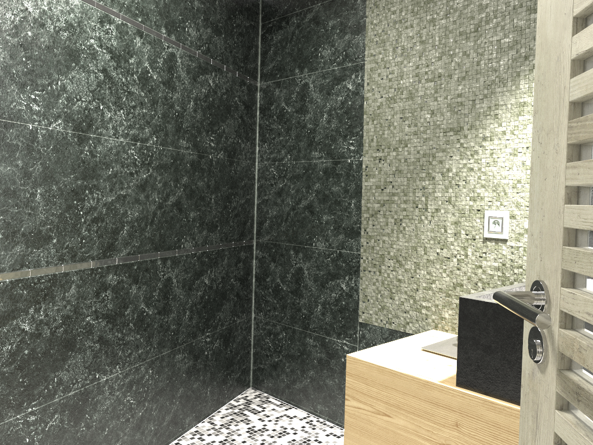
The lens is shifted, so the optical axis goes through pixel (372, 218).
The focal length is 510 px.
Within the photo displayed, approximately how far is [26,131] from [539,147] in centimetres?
189

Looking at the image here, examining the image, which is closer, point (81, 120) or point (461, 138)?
point (81, 120)

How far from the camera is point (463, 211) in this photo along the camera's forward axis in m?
2.50

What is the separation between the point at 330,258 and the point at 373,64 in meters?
1.18

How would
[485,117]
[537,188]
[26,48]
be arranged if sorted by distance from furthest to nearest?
[485,117] > [26,48] > [537,188]

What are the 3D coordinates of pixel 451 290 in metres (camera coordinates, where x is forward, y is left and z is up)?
(2.55, -0.40, -0.36)

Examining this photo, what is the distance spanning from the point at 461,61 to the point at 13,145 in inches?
76.3

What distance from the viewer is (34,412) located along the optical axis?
1.97m

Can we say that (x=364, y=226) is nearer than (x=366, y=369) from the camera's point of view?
No

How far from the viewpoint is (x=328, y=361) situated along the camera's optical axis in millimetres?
3148

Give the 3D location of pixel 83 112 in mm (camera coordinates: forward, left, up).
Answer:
(2139, 1222, 450)

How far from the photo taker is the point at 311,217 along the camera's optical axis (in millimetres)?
3247

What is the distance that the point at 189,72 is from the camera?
112 inches

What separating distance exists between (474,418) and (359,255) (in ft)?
4.55

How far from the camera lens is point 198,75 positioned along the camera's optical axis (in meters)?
2.92

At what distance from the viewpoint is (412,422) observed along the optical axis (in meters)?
1.91

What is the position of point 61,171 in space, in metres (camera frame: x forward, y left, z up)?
(2.05, 1.26, 0.19)

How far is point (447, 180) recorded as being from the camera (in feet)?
8.41

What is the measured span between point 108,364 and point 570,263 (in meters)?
2.26

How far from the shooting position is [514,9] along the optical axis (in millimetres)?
2320

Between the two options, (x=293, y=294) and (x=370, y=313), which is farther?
(x=293, y=294)

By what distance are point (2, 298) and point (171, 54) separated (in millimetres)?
1456

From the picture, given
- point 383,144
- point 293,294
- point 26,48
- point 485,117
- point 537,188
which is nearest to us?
point 537,188
